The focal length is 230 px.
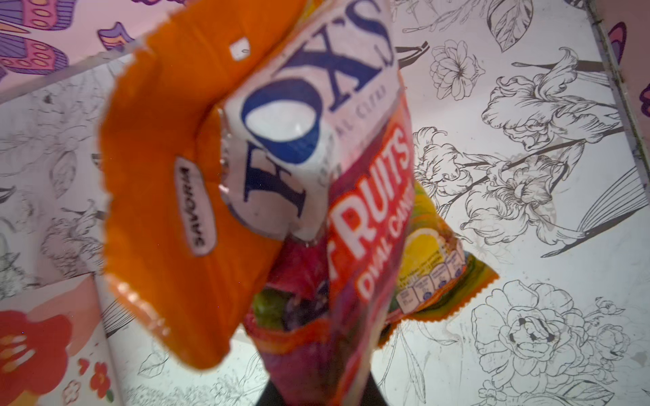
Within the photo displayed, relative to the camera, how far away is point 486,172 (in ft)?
0.815

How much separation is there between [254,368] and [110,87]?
0.410m

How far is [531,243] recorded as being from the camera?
23.9cm

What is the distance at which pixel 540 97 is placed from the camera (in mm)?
244

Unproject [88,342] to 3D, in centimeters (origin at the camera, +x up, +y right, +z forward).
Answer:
(-16.4, -28.2, 27.9)

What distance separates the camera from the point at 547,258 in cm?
23.6

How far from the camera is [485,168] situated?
0.249m

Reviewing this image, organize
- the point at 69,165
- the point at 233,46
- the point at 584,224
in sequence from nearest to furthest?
1. the point at 233,46
2. the point at 584,224
3. the point at 69,165

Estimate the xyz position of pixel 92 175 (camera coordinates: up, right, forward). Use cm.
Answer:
(3.2, -32.3, 32.5)

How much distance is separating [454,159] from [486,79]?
0.090m

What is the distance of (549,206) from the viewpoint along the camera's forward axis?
23.8cm

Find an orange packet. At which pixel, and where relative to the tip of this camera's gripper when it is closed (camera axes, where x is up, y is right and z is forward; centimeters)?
(158, 175), offset (5.5, -3.4, -4.8)

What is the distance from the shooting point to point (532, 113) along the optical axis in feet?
0.803

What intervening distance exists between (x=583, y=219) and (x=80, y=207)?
0.616 m

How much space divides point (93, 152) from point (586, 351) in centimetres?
63.1

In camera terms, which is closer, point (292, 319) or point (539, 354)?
point (292, 319)

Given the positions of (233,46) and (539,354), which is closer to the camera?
(233,46)

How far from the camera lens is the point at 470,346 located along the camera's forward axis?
24.2 cm
